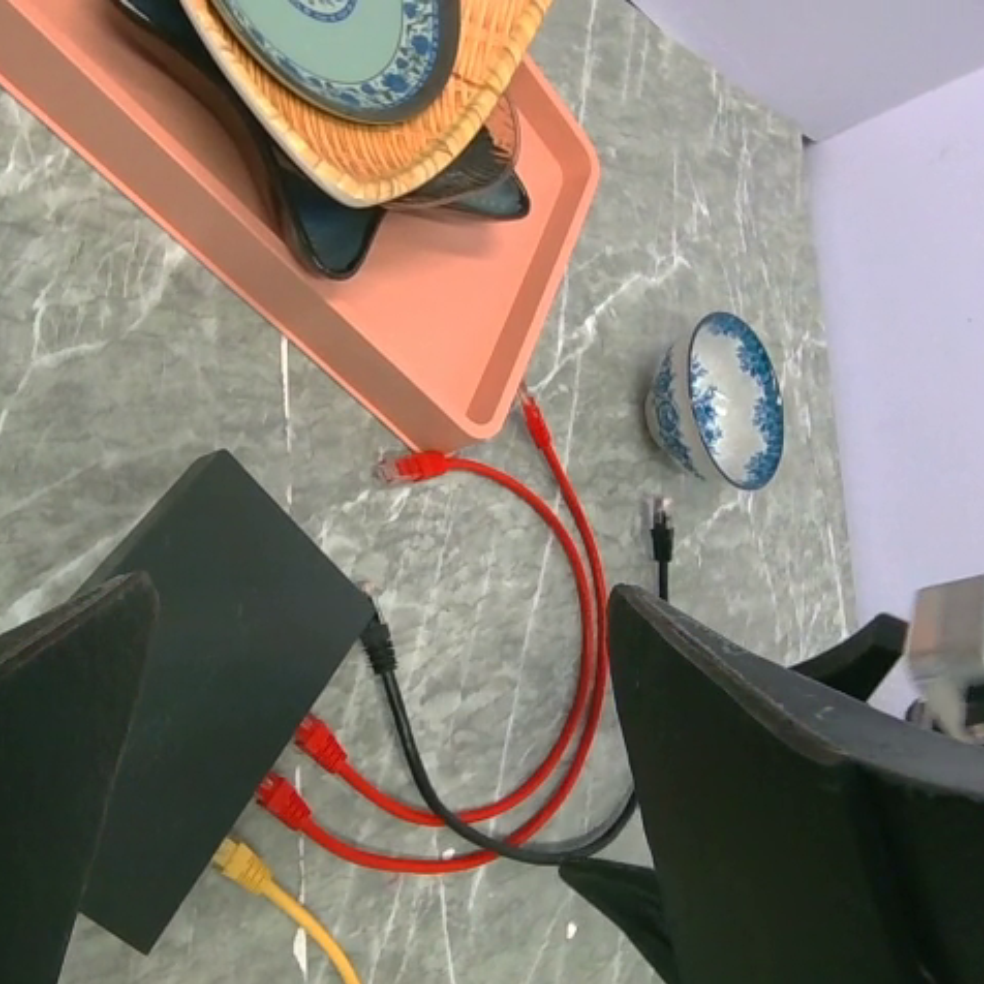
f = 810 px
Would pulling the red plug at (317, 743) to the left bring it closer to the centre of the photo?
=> No
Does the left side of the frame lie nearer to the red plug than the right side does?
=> Yes
